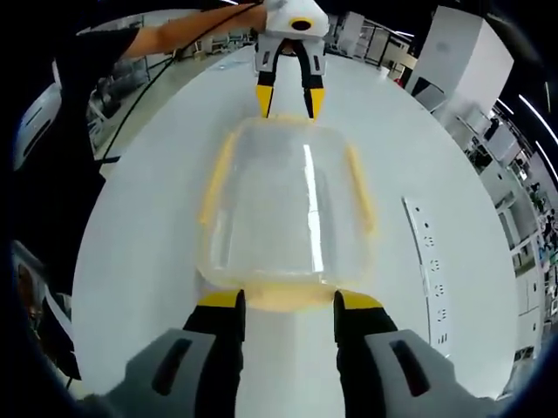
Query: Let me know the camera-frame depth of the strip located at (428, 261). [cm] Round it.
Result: Depth: 22 cm.
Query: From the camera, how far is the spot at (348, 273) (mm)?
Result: Close to 204 mm.
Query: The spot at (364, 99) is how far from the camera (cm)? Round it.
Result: That's 51 cm.
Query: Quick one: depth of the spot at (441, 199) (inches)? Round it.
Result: I'd say 12 in.
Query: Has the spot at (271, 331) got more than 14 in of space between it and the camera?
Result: No
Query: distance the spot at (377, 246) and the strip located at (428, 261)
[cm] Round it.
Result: I get 11 cm.
